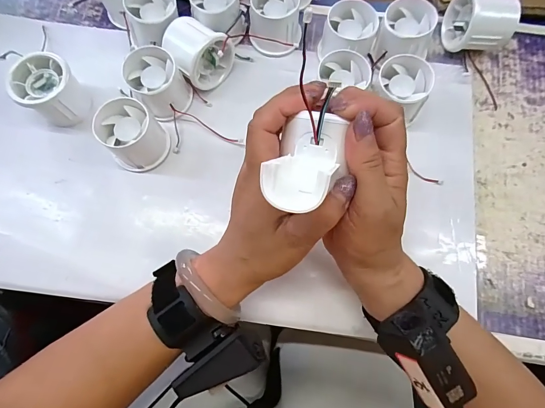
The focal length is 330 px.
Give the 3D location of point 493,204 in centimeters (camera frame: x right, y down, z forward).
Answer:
(21.8, 0.0, 32.0)

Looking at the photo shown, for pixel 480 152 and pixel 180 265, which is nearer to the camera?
pixel 180 265

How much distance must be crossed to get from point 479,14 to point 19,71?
44.4 centimetres

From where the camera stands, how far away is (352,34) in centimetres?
33.0

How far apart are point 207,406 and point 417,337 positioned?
318 millimetres

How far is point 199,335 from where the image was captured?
0.809 ft

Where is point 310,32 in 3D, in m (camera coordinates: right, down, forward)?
(0.044, -0.198, 0.373)

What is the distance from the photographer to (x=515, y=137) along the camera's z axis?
13.19 inches

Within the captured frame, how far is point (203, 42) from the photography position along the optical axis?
1.005 ft

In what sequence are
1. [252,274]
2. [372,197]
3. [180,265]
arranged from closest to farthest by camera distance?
[372,197], [252,274], [180,265]

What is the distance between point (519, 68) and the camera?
1.162ft

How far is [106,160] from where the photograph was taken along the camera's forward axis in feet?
1.11

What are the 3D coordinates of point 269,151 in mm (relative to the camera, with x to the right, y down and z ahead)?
(-2, -34, 211)

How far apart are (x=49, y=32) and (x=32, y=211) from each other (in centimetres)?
20.7

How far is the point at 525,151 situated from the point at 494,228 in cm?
9.3

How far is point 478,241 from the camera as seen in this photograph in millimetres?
312

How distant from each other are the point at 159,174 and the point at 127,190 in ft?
0.12

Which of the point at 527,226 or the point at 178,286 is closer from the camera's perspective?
the point at 178,286

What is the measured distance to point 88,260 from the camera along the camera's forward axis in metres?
0.32

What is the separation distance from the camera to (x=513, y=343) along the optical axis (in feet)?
0.96

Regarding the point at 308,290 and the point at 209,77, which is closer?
the point at 308,290

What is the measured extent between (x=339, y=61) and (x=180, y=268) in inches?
9.46

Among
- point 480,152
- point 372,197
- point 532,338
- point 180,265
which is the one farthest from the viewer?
point 480,152
